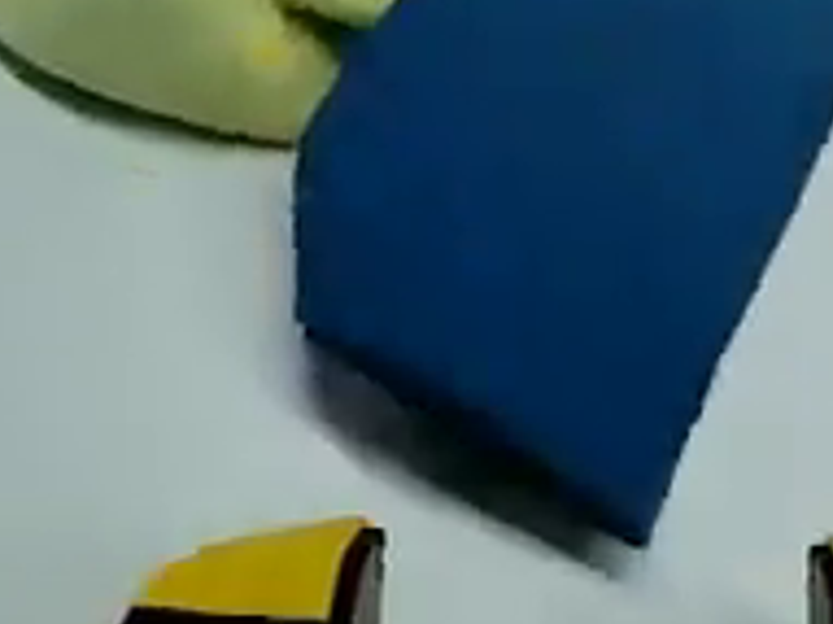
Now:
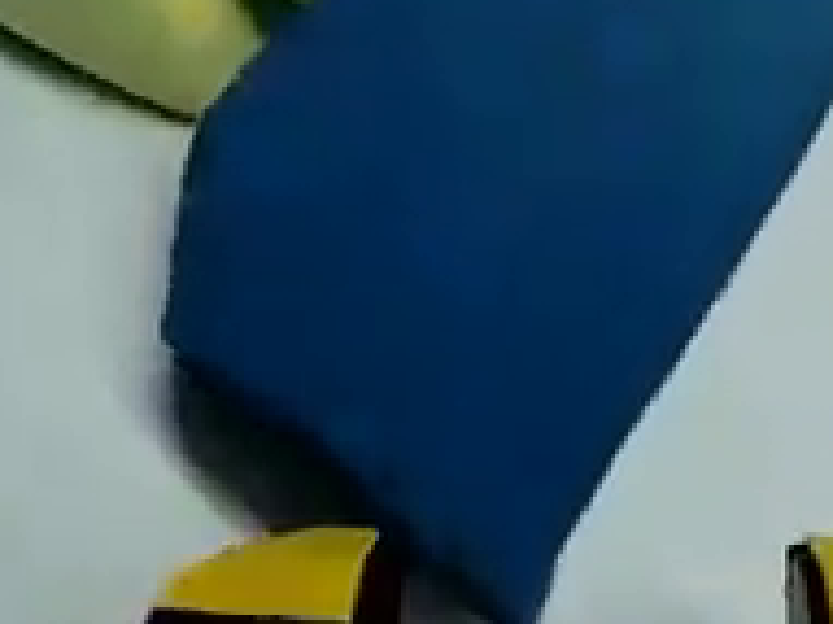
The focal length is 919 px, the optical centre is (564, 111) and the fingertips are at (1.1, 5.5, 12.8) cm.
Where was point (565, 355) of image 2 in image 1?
[653, 278]
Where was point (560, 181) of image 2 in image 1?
[622, 127]
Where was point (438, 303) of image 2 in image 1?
[532, 244]
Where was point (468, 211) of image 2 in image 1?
[546, 163]
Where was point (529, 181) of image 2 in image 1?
[594, 130]
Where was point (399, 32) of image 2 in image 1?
[457, 41]
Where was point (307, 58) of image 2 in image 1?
[380, 78]
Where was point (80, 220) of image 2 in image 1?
[204, 248]
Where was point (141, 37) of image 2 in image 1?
[231, 84]
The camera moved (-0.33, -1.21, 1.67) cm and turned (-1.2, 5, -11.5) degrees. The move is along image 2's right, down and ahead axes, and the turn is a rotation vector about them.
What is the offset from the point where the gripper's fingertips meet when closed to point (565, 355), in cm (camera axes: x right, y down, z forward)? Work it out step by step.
Same point in image 1: (653, 278)
Lens distortion: small
Without the rotation = (653, 278) rotated by (1.2, -5, 11.5) degrees = (540, 264)
Disparity in y = 264 − 355 = -91 px
Pixels from centre = 264 − 111 = 153 px
Depth = (focal length × move down − pixels from centre × move ahead) ÷ disparity = (919 × (-1.21) − 153 × 1.67) ÷ (-91) = (-1111.99 − 255.51) ÷ (-91) = -1367.5 ÷ (-91) = 15.0 cm
Right of the camera = (x − centre x) × depth ÷ focal length = (565 − 564) × 15.0 ÷ 919 = 0.0 cm
Down from the camera = (y − centre y) × depth ÷ focal length = (355 − 111) × 15.0 ÷ 919 = 4.0 cm
From the fingertips = (right, down, depth) − fingertips = (0.0, 4.0, 15.0) − (1.1, 5.5, 12.8) = (-1.1, -1.5, 2.2) cm
Is that point where the fingertips would close? no
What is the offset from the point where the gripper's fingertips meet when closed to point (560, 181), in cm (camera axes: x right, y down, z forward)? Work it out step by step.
Same point in image 1: (622, 127)
Lens distortion: small
Without the rotation = (622, 127) rotated by (1.2, -5, 11.5) degrees = (540, 111)
Disparity in y = 111 − 181 = -70 px
Pixels from centre = 111 − 111 = 0 px
Depth = (focal length × move down − pixels from centre × move ahead) ÷ disparity = (919 × (-1.21) − 0 × 1.67) ÷ (-70) = (-1111.99 − 0) ÷ (-70) = -1111.99 ÷ (-70) = 15.9 cm
Right of the camera = (x − centre x) × depth ÷ focal length = (560 − 564) × 15.9 ÷ 919 = -0.1 cm
Down from the camera = (y − centre y) × depth ÷ focal length = (181 − 111) × 15.9 ÷ 919 = 1.2 cm
From the fingertips = (right, down, depth) − fingertips = (-0.1, 1.2, 15.9) − (1.1, 5.5, 12.8) = (-1.2, -4.3, 3.1) cm
Is that point where the fingertips would close? no
